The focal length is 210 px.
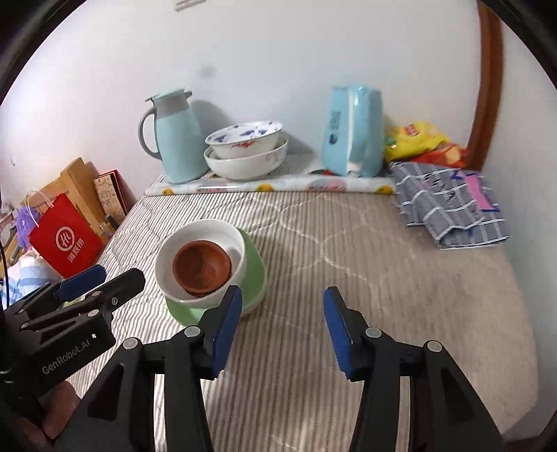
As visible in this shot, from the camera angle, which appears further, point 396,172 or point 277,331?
point 396,172

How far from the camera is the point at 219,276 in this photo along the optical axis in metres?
0.229

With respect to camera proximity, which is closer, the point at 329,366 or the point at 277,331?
the point at 329,366

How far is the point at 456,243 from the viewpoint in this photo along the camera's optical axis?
11.09 inches

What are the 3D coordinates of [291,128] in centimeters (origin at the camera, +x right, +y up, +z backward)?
(2.3, 27.1, -49.4)

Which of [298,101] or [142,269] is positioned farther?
[298,101]

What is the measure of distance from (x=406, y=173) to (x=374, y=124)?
0.112m

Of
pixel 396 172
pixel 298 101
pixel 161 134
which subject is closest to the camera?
pixel 396 172

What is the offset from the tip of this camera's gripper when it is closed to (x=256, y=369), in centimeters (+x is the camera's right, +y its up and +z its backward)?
(-3.0, -10.9, -7.1)

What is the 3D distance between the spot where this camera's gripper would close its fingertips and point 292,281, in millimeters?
152

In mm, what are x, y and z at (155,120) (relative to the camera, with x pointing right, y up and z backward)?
(-285, 258, -366)

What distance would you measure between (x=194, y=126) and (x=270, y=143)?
198 millimetres

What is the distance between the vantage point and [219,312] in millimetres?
90

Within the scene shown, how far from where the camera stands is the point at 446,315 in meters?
0.212

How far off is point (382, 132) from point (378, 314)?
1.130 feet

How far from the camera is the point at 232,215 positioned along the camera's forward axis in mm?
380

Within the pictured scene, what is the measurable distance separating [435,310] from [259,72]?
56.7cm

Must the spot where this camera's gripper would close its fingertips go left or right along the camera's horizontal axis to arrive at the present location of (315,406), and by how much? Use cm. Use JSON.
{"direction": "right", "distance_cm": 3.3}

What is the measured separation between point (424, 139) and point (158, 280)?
1.803ft

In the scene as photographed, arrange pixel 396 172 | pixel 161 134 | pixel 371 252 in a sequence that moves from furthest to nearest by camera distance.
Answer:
pixel 161 134 > pixel 396 172 > pixel 371 252

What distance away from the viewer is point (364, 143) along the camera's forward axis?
1.020ft

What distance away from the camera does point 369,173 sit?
1.307 feet

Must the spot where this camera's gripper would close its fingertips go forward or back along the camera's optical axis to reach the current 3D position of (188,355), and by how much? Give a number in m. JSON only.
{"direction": "back", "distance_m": 0.068}

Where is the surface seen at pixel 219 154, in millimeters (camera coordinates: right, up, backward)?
(-126, 163, -397)

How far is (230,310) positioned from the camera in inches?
3.78

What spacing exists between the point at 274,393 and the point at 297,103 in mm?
553

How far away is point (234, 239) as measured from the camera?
247 mm
